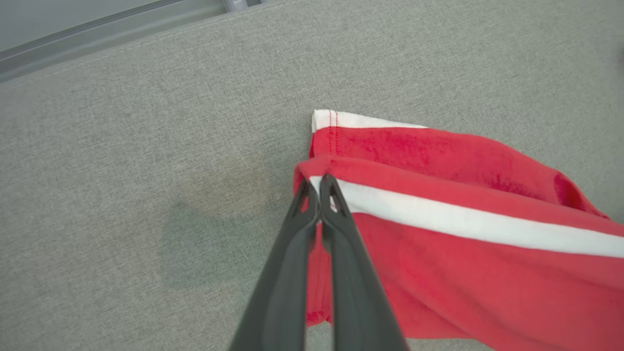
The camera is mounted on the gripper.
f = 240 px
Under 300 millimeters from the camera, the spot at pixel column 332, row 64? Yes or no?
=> yes
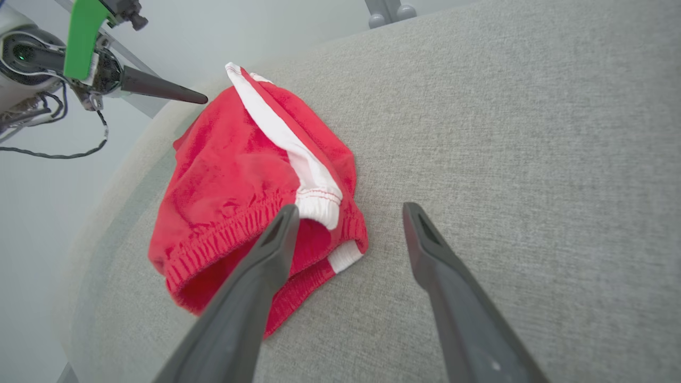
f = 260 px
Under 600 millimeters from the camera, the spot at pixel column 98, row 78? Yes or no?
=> yes
